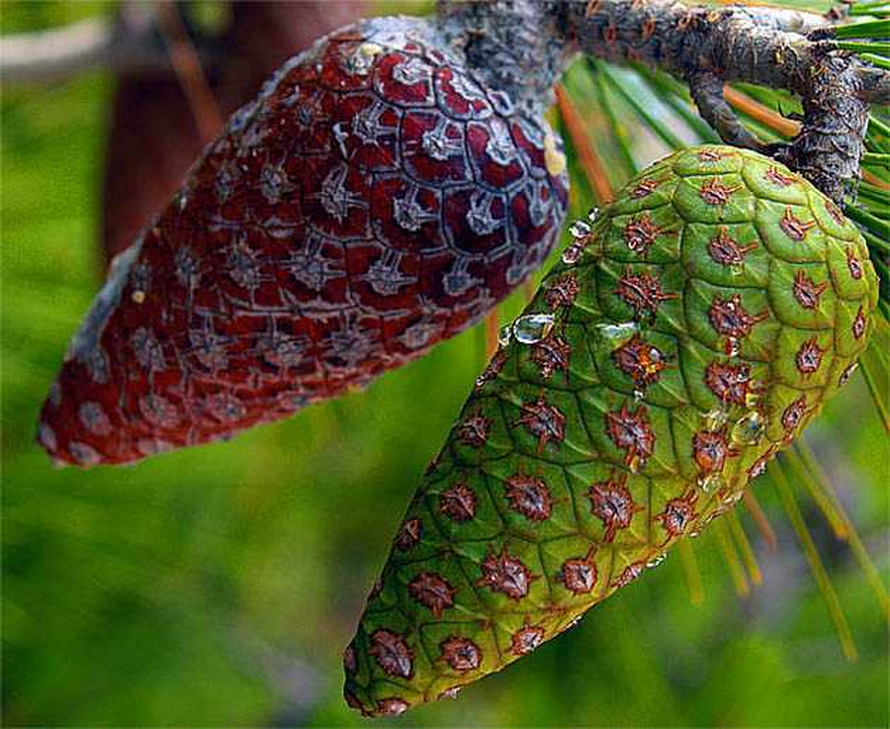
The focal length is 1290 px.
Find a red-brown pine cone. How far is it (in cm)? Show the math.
Pixel: (314, 247)
Edge pixels: (47, 447), (513, 103)
Size in the image = √((513 − 47)² + (447 − 103)²) = 579 px
Real size ≈ 8.0 cm
Distance = focal length × real size ÷ size in the image = 1290 × 8.0 ÷ 579 = 17.8 cm
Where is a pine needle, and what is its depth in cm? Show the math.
Pixel: (814, 561)
Edge pixels: (772, 461), (855, 659)
Size in the image = √((855 − 772)² + (659 − 461)²) = 215 px
Real size ≈ 3.5 cm
Distance = focal length × real size ÷ size in the image = 1290 × 3.5 ÷ 215 = 21.0 cm
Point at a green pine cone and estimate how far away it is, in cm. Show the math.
Pixel: (619, 417)
Edge pixels: (360, 709), (818, 192)
Size in the image = √((818 − 360)² + (709 − 192)²) = 691 px
Real size ≈ 7.9 cm
Distance = focal length × real size ÷ size in the image = 1290 × 7.9 ÷ 691 = 14.7 cm
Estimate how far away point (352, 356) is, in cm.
18.0
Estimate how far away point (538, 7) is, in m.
0.182
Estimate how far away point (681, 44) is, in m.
0.168
